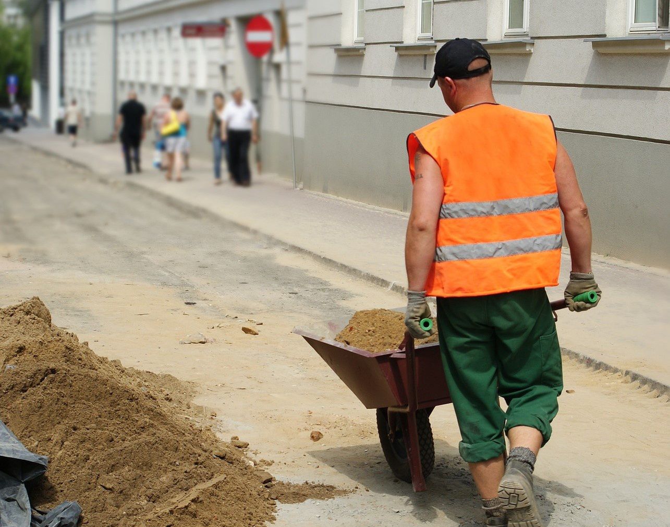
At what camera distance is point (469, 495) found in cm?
475

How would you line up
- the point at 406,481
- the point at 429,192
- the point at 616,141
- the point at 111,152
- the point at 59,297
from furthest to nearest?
the point at 111,152 > the point at 616,141 > the point at 59,297 > the point at 406,481 > the point at 429,192

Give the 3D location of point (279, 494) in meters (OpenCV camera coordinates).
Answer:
(-0.24, 1.02, 4.66)

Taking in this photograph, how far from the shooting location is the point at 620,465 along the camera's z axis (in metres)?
5.21

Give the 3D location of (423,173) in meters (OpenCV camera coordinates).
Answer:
(0.34, -0.34, 4.04)

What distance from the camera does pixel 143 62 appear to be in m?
37.2

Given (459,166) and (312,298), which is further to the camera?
(312,298)

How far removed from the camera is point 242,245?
44.4 feet

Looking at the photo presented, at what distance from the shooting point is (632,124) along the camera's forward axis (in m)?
10.8

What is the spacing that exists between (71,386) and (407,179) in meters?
10.6

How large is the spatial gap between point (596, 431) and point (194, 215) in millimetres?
12014

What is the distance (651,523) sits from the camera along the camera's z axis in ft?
14.6

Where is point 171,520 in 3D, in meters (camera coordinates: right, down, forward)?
(-0.64, 1.01, 4.16)

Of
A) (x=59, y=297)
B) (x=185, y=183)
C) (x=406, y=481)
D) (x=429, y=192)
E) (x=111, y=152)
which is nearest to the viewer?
(x=429, y=192)

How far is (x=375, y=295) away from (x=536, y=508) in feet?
20.1

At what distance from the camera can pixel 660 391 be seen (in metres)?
6.59

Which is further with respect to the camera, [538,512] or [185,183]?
[185,183]

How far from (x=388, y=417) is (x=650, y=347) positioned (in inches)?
138

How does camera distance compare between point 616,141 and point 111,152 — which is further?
point 111,152

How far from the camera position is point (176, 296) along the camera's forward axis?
962 cm

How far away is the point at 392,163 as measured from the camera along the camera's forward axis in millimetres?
15773

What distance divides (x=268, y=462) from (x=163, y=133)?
18329 millimetres

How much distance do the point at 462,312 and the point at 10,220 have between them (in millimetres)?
12696
